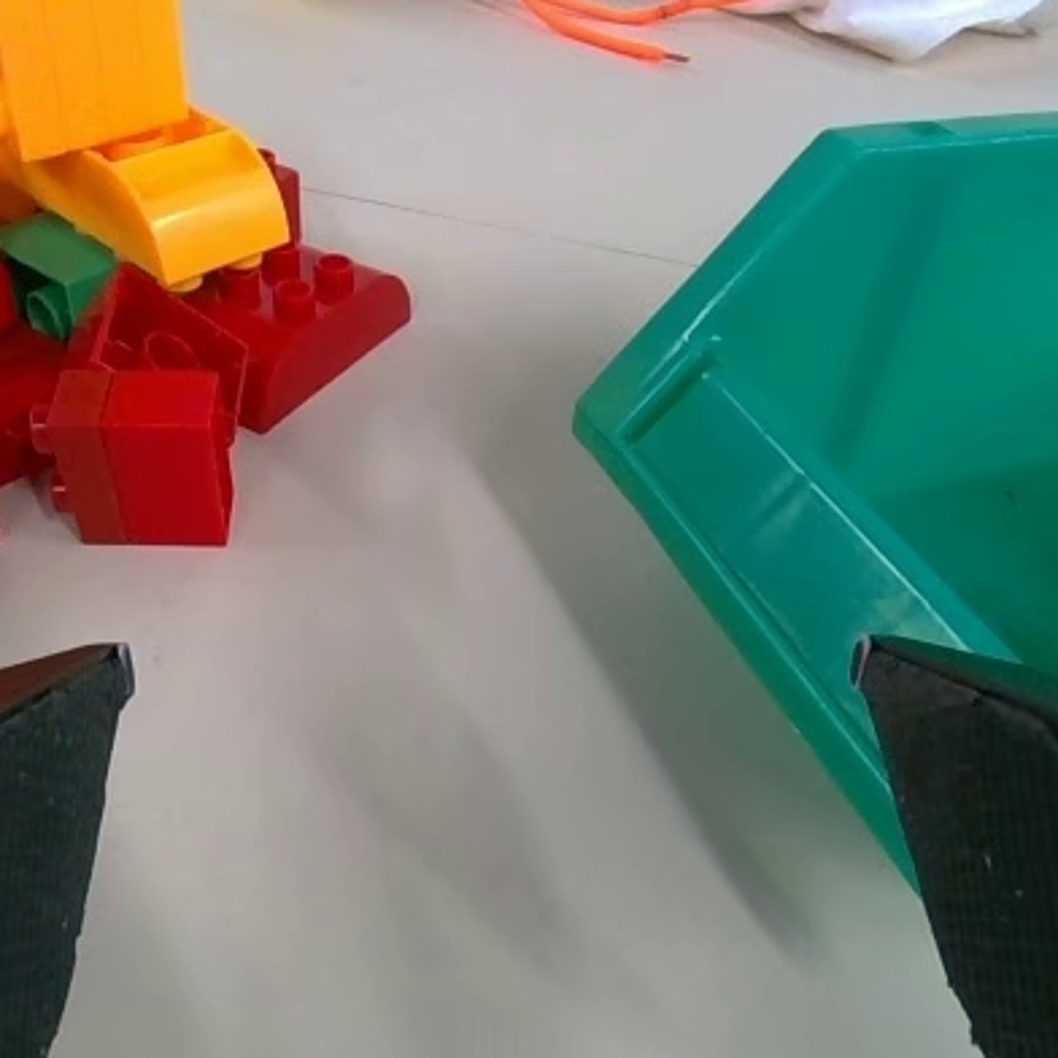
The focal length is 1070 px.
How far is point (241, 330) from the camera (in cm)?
23.4
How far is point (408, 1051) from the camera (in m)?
0.143
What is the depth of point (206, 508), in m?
0.202
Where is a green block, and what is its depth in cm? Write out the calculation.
Position in the image: (60, 268)
Edges: (19, 301), (69, 227)
Span in pixels = √((69 - 19)² + (301 - 227)²) = 89 px
Physical span ≈ 2.0 cm
Distance from the camera = focal length · physical span / span in pixels = 1070 · 2.0 / 89 = 24.0 cm
